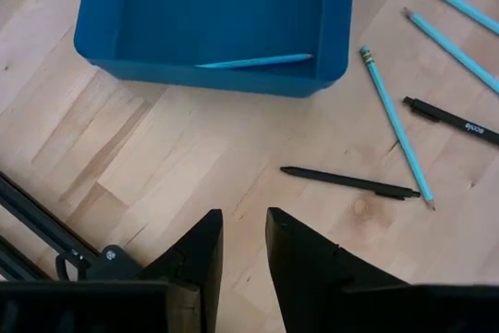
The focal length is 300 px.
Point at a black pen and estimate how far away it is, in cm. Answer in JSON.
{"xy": [390, 191], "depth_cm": 31.0}
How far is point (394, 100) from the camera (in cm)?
32.6
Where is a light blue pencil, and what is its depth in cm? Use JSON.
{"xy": [366, 54], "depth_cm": 32.8}
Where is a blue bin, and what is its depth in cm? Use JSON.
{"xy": [144, 38], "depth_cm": 34.8}
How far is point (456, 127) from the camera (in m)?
0.318
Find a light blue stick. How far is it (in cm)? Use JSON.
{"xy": [475, 15], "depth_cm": 32.8}
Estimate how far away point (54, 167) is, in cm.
34.2
